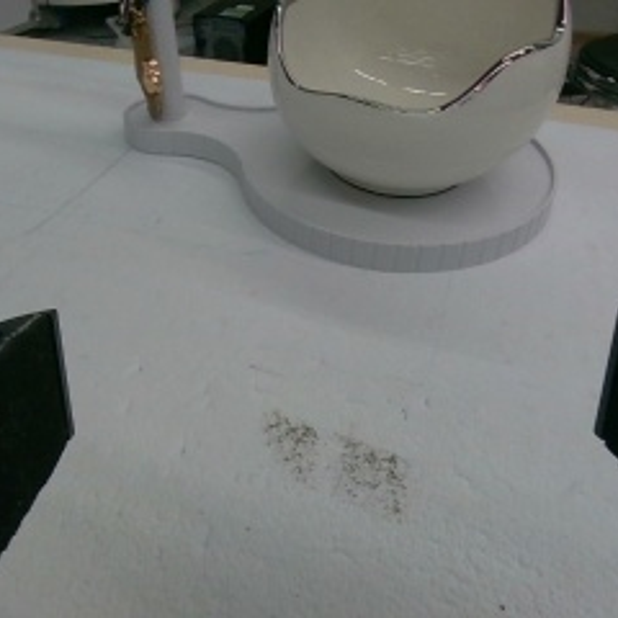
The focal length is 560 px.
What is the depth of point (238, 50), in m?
1.55
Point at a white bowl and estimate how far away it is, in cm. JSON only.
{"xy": [418, 81], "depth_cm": 30.2}
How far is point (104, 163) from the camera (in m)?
0.33
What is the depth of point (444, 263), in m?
0.25
